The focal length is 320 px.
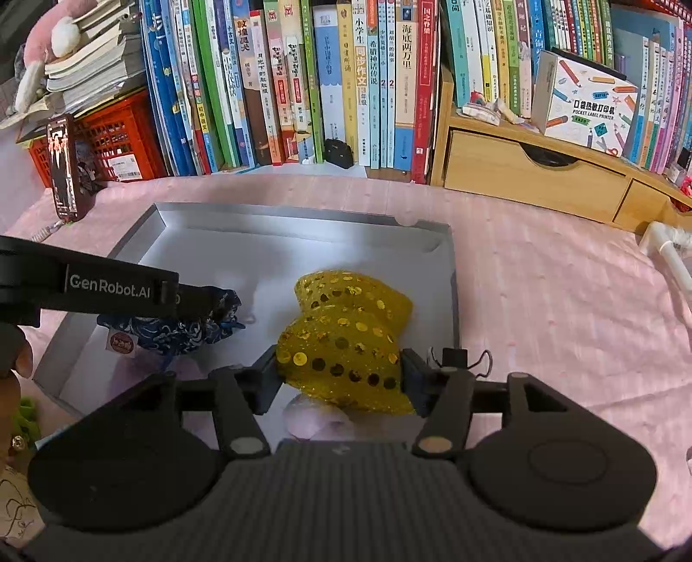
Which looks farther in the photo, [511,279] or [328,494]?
[511,279]

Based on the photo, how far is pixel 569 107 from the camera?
0.24 m

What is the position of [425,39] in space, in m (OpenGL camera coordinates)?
(0.080, 0.229, -0.242)

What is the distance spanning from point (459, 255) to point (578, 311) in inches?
4.86

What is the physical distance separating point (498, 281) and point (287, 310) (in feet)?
0.58

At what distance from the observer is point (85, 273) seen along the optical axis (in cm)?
8.1

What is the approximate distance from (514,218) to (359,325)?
26.3 centimetres

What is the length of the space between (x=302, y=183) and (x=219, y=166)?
0.14 m

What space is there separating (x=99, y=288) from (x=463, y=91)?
37.2 cm

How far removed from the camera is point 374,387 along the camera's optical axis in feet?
0.41

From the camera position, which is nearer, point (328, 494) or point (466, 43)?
point (328, 494)

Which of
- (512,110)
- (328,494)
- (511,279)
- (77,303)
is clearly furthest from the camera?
(512,110)

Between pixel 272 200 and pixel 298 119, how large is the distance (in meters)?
0.12

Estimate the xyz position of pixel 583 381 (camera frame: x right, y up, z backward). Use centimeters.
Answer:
(18.2, -7.9, -18.5)

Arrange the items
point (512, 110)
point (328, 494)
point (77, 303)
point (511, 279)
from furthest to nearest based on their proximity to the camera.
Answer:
point (512, 110) > point (511, 279) > point (77, 303) > point (328, 494)

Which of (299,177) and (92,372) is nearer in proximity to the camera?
(92,372)

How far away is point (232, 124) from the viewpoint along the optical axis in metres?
0.37

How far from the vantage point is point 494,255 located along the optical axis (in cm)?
27.5

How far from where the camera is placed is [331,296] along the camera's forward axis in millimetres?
170

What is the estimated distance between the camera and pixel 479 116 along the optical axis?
0.29 m

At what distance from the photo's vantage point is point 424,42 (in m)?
0.25

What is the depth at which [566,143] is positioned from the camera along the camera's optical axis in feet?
0.89

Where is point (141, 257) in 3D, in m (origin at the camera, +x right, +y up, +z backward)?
(-0.207, 0.020, -0.284)
